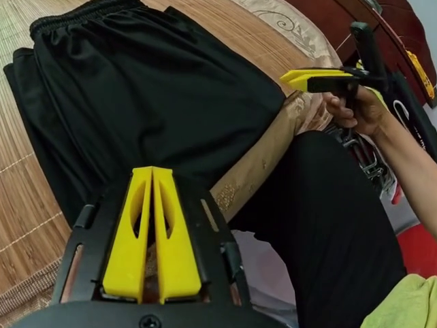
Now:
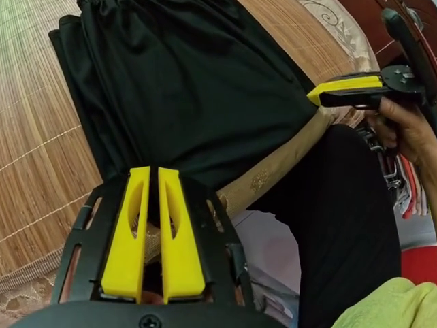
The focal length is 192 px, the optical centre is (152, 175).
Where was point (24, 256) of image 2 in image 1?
out of view
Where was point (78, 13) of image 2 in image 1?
[31, 45]
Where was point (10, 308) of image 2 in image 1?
out of view
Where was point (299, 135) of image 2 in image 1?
[263, 143]
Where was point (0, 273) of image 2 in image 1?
out of view
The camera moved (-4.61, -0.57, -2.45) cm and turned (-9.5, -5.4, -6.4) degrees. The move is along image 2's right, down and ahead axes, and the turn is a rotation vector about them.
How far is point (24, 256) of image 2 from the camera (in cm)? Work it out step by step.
Same point in image 1: out of view, so can't triangulate
Estimated depth ≈ 20.7 cm
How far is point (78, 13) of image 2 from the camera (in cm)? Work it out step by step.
Same point in image 1: (31, 45)
Lens distortion: too large to triangulate
Estimated depth ≈ 29.4 cm
